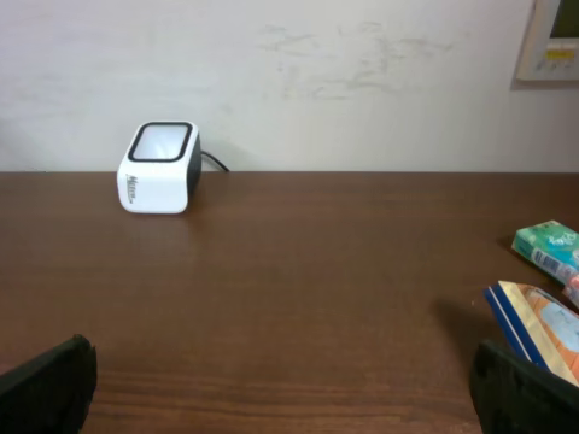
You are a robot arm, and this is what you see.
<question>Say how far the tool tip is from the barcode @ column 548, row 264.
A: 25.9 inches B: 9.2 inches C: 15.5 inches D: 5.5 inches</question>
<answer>C</answer>
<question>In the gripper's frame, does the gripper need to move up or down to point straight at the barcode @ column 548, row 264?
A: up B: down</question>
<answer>B</answer>
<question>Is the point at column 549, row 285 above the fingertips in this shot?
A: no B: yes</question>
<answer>B</answer>
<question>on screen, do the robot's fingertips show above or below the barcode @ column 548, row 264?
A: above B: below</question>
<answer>B</answer>
